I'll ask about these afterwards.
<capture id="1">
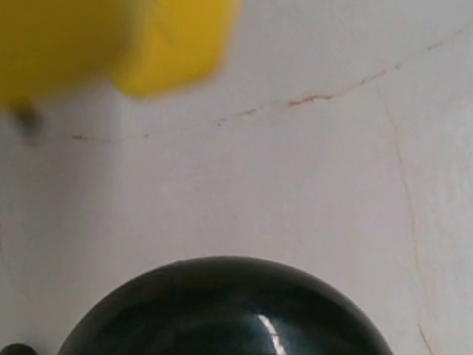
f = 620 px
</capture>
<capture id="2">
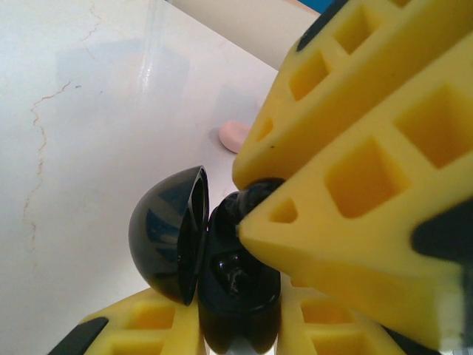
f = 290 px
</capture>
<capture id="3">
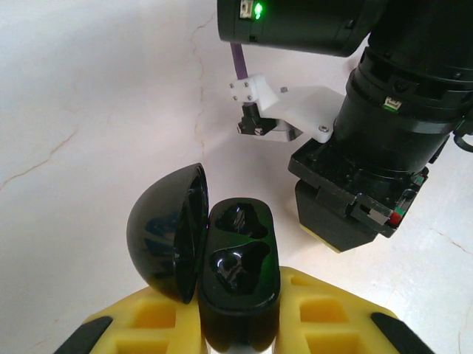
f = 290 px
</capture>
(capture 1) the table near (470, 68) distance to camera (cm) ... 19.9
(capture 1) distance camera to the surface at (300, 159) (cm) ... 19.6
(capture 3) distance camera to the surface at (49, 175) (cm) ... 22.4
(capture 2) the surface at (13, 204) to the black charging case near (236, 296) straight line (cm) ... 22.1
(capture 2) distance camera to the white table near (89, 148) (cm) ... 27.7
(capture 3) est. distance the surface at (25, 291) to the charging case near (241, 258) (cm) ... 18.5
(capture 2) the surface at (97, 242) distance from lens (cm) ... 21.6
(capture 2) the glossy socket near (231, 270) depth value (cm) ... 7.1
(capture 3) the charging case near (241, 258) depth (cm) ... 7.9
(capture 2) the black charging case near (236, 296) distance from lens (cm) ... 6.5
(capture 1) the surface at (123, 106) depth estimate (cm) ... 20.6
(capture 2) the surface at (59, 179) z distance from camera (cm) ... 24.0
